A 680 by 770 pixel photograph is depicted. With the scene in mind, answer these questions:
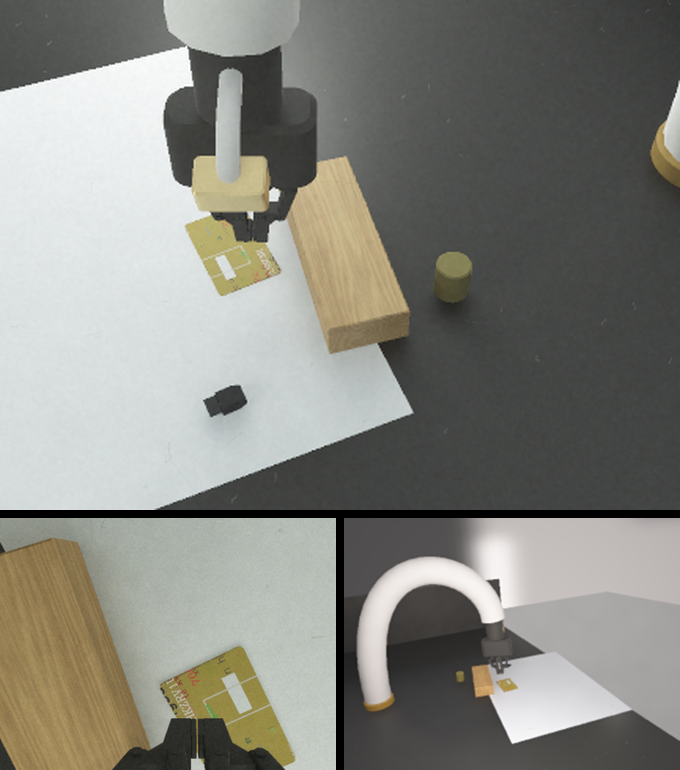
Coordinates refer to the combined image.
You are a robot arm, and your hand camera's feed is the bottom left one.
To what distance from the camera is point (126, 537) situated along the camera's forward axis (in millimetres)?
153

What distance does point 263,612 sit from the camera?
160 millimetres

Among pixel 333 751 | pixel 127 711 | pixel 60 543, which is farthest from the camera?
pixel 333 751

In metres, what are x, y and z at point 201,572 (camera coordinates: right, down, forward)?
(0.018, -0.038, 0.156)

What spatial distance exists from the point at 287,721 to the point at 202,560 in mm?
109

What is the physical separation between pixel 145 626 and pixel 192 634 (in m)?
0.03

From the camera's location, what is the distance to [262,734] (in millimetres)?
180

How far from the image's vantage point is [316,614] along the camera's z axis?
15.9cm

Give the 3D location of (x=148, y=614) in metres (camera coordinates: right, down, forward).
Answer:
(-0.011, -0.016, 0.163)

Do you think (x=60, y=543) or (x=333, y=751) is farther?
(x=333, y=751)

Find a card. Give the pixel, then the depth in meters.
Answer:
(230,701), 0.174 meters

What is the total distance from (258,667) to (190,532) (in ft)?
0.27

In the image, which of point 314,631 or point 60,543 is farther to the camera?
point 314,631

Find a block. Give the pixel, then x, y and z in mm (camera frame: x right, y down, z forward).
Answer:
(46, 659), at (-56, 7, 138)

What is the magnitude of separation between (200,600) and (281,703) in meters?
0.08

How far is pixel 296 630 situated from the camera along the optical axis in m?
0.16

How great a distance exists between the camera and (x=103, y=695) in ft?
0.47

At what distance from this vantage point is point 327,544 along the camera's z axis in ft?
0.49

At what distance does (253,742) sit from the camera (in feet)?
0.59
